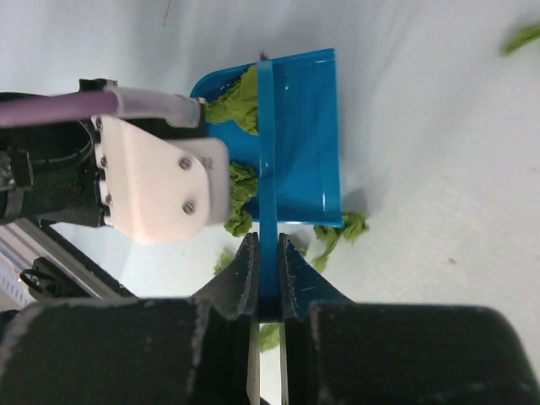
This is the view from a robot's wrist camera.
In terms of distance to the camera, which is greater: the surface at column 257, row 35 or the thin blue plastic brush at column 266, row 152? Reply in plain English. Between the surface at column 257, row 35 and the thin blue plastic brush at column 266, row 152, the more distant from the lens is the surface at column 257, row 35.
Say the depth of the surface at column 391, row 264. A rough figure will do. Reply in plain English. From the look of it, the surface at column 391, row 264 is 274 millimeters from the camera.
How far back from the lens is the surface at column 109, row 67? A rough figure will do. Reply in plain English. The distance between the lens and the surface at column 109, row 67 is 354 millimeters.
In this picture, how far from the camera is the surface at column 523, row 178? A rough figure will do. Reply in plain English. The camera sees the surface at column 523, row 178 at a depth of 226 millimeters.
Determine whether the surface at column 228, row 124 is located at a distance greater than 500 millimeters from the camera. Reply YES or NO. NO
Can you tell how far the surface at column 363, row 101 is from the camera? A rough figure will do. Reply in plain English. The surface at column 363, row 101 sits 258 millimeters from the camera.
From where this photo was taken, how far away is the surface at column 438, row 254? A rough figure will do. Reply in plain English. The camera is separated from the surface at column 438, row 254 by 258 millimeters.
